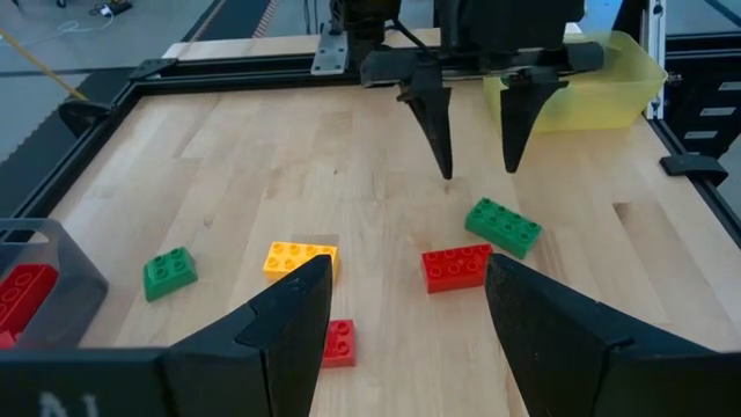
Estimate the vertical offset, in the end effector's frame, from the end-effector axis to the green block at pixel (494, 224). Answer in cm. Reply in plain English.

The TCP, moving up or down in the gripper's frame to center on the green block at pixel (494, 224), needs to go 7.6 cm down.

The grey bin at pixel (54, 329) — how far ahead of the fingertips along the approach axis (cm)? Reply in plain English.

In the gripper's forward direction, the gap from the tips to the grey bin measures 15.2 cm.

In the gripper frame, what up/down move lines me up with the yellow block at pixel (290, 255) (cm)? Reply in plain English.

For the arm to point straight at the yellow block at pixel (290, 255), its up/down shift in the tool frame is 10.1 cm down.

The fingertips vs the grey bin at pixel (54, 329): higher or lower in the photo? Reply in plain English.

The fingertips are higher in the photo.

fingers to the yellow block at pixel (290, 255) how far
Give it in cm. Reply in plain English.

The straight-line distance between the gripper tips and the yellow block at pixel (290, 255) is 25.4 cm.

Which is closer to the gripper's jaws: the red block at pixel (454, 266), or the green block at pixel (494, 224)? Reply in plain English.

The jaws are nearer to one of the red block at pixel (454, 266) and the green block at pixel (494, 224), namely the red block.

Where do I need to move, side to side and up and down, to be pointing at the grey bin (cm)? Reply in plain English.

To line the gripper up with the grey bin, it should move 26.8 cm left and 13.6 cm down.

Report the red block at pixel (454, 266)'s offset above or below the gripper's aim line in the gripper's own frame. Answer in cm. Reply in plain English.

For the arm to point straight at the red block at pixel (454, 266), its up/down shift in the tool frame is 10.1 cm down.

